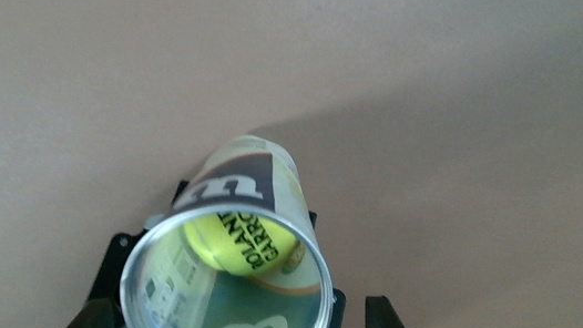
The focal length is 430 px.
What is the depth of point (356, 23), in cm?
33.1
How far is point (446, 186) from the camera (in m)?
0.35
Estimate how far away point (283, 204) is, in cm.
17.4
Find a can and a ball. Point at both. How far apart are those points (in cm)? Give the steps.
Can: pixel (227, 325), depth: about 18.3 cm
Ball: pixel (241, 243), depth: about 20.2 cm
Difference in the image plane: about 3.1 cm
Depth difference = 20.2 - 18.3 = 1.9 cm
Distance = sqrt(difference in the image plane^2 + depth difference^2) = sqrt(3.1^2 + 1.9^2) = 3.6 cm
